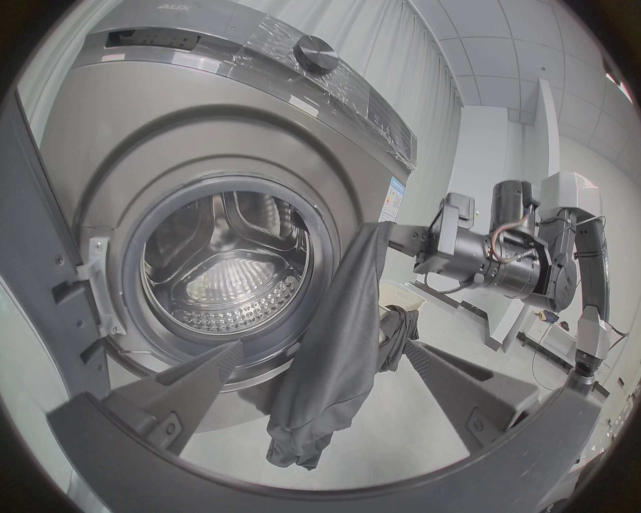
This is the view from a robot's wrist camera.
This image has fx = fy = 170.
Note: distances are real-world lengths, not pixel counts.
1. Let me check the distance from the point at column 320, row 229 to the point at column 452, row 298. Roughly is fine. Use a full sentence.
The 3D distance between the point at column 320, row 229 and the point at column 452, row 298 comes to 253 centimeters.
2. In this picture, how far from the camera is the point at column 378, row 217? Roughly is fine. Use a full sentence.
In camera coordinates, the point at column 378, row 217 has a depth of 33 centimeters.
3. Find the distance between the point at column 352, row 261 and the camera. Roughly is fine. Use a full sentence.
The range from the camera to the point at column 352, row 261 is 20 centimeters.
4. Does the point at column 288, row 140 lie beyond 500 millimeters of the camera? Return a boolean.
False
